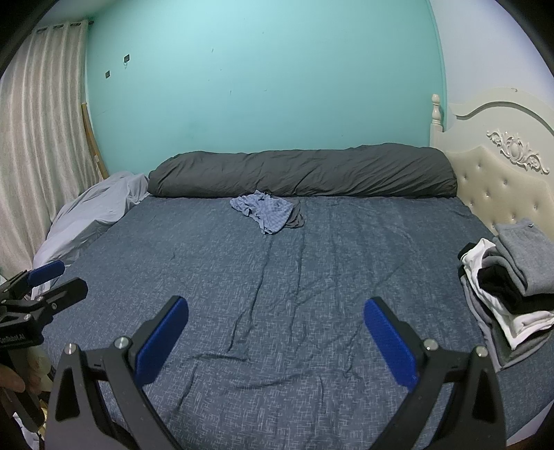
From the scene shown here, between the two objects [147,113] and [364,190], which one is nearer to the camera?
[364,190]

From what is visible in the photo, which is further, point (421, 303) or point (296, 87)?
point (296, 87)

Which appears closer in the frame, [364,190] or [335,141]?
[364,190]

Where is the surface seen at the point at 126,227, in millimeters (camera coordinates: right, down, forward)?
(-828, -57, 961)

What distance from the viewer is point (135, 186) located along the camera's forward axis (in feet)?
4.098

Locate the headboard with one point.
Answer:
[501, 193]

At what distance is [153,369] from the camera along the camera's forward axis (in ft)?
0.221

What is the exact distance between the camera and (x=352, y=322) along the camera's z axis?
0.468 metres

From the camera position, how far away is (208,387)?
354 millimetres

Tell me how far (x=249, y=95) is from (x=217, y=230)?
2.897 feet

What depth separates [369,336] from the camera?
0.429 m

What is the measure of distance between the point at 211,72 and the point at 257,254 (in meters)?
1.214

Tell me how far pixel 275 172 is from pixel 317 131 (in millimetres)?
421

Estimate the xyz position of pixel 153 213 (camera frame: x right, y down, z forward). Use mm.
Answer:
(-693, -138, 1056)

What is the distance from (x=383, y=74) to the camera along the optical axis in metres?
0.865

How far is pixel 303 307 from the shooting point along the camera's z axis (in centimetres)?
52.4

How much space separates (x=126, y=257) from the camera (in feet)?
2.461

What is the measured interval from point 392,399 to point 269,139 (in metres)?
1.369
